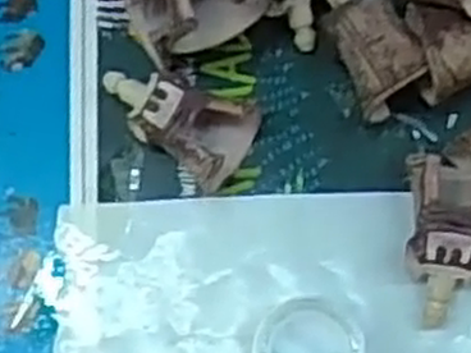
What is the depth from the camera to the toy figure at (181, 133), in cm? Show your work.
Opposite edges: (102, 83), (259, 130)
True size parallel to the image plane ≈ 5.1 cm
Size in pixels = √((259 − 102)² + (130 − 83)²) = 164 px
Focal length ≈ 980 px
Depth = focal length × true size ÷ size in pixels = 980 × 5.1 ÷ 164 = 30.5 cm
